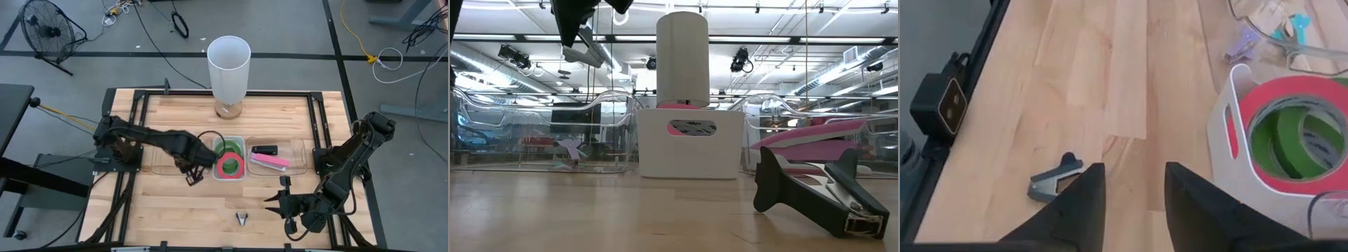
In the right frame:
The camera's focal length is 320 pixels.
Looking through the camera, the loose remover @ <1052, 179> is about 296 mm away.
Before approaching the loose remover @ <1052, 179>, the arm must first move 61 mm to the left and 98 mm down.
